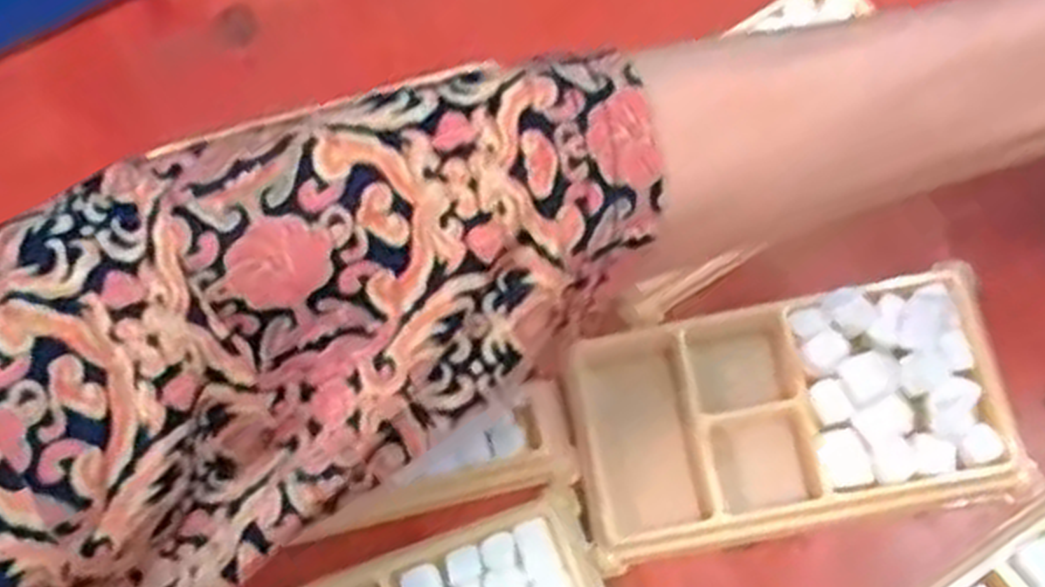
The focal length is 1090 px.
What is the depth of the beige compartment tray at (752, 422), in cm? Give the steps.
Opposite edges: (578, 463), (1001, 376)
Actual span ≈ 13.6 cm
Apparent span = √((1001 − 578)² + (463 − 376)²) = 432 px
Distance from the camera = focal length × actual span / apparent span = 1090 × 13.6 / 432 = 34.3 cm
